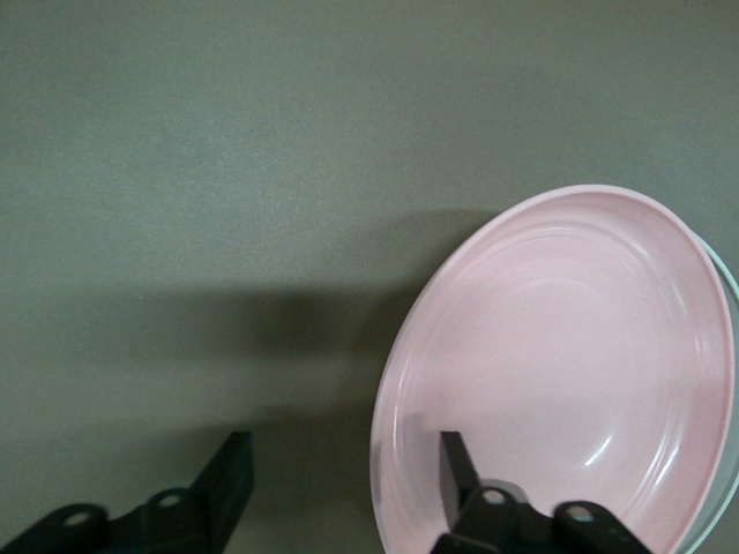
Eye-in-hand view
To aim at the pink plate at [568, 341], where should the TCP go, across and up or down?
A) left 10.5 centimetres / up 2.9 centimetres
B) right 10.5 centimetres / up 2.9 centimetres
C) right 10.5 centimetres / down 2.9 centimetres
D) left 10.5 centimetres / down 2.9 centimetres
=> B
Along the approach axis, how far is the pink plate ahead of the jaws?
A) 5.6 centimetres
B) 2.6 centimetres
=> A
